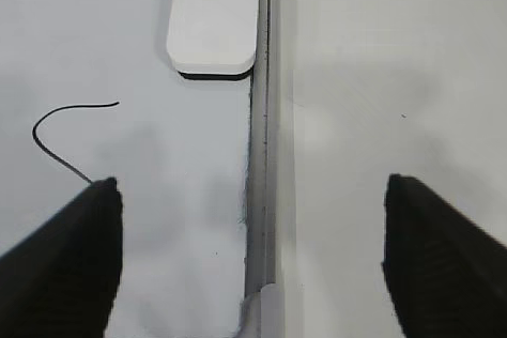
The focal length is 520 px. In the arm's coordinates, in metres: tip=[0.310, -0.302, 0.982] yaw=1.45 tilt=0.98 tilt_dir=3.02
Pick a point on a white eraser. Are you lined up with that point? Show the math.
White eraser: pixel (214, 14)
Going straight down, the gripper lands at: (241, 331)
Offset right in the image: about -0.019 m
Offset up in the image: about 0.206 m
Image right, in the arm's axes = (cos(yaw), sin(yaw)) = (cos(1.45), sin(1.45)) = (0.121, 0.993)
Image up, in the arm's axes = (-sin(yaw), cos(yaw)) = (-0.993, 0.121)
Move = offset right * image right + offset up * image up = -0.019 * (0.121, 0.993) + 0.206 * (-0.993, 0.121) = (-0.207, 0.006) m
New position = tip + move = (0.310, -0.302) + (-0.207, 0.006) = (0.103, -0.296) m
Length of the move = sqrt((-0.207)^2 + 0.006^2) = 0.207 m
Lined up (within 0.02 m)? 0.207 >= 0.02, so no
